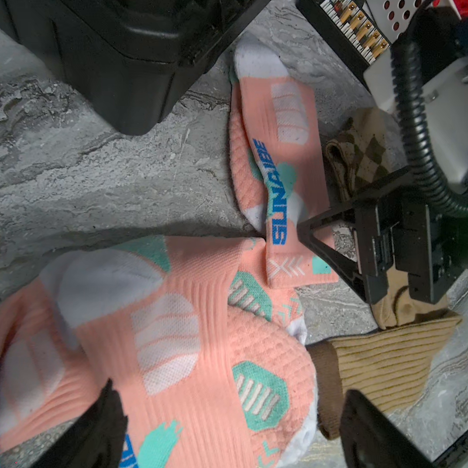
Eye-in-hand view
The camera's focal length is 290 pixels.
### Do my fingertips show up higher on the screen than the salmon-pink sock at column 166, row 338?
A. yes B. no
B.

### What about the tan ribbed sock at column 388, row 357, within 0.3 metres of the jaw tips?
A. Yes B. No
A.

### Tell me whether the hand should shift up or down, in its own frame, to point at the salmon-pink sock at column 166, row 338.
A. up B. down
B.

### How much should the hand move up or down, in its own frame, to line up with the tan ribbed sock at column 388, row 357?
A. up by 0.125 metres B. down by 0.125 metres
B.

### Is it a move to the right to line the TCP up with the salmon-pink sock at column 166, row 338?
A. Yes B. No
B.

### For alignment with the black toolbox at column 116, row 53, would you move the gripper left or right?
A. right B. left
B.

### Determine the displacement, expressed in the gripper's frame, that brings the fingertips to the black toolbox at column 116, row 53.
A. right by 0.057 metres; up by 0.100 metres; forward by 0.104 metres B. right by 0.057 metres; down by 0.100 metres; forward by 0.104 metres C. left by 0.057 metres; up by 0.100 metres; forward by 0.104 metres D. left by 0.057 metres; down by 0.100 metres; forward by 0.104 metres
C.

